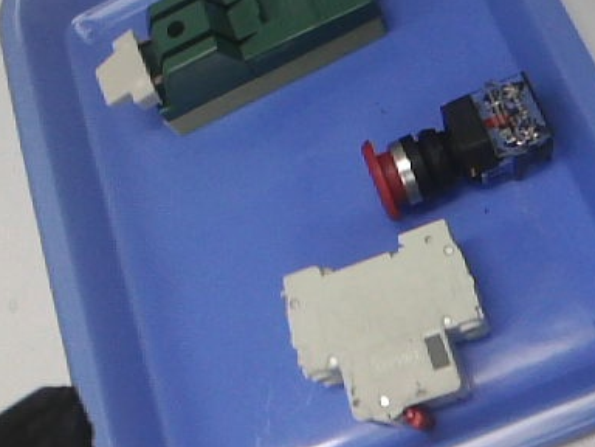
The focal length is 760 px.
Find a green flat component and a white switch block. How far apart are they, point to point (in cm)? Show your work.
Green flat component: at (253, 28), depth ≈ 36.6 cm
White switch block: at (383, 323), depth ≈ 30.2 cm
Offset across the image ≈ 14.8 cm
Depth offset = 36.6 - 30.2 = 6.4 cm
Distance = √(offset across the image² + depth offset²) = √(14.8² + 6.4²) = 16.1 cm
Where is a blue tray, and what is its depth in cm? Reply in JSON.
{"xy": [158, 427], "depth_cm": 35.1}
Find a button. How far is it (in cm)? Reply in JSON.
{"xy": [453, 159], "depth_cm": 32.8}
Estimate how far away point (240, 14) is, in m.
0.37
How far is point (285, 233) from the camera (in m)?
0.37
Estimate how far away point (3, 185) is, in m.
0.42
